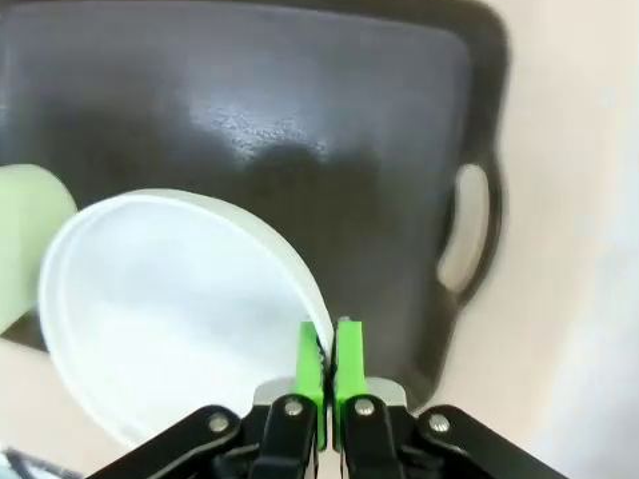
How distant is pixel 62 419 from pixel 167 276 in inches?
12.97

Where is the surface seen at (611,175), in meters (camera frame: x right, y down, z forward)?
(0.214, -0.046, 0.311)

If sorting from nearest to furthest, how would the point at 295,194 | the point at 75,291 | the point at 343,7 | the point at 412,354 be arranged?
the point at 75,291 < the point at 343,7 < the point at 295,194 < the point at 412,354

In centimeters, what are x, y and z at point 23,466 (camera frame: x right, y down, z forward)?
(-45.2, 35.1, 59.2)

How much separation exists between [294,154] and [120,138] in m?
0.12

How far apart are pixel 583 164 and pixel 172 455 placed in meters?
0.32

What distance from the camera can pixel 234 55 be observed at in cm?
29.5

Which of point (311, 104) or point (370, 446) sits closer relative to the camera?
point (370, 446)

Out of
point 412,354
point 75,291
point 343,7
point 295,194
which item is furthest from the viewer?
point 412,354

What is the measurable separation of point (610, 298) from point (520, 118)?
1.27 meters

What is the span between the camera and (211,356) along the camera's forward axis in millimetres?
185

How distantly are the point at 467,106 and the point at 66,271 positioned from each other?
0.827 ft

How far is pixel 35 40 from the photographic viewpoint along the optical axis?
29.6 centimetres

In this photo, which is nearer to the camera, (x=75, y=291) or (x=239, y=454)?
(x=239, y=454)

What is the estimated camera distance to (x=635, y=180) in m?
1.20

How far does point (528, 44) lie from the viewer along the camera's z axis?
0.948 ft

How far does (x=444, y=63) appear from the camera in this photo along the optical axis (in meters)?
0.29

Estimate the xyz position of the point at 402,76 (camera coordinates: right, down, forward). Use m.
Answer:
(0.053, -0.104, 0.297)

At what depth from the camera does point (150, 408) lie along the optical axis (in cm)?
19.1

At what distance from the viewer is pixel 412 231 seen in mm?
325

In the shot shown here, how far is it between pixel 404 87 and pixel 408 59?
0.02 m

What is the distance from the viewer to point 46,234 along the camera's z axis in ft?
0.65
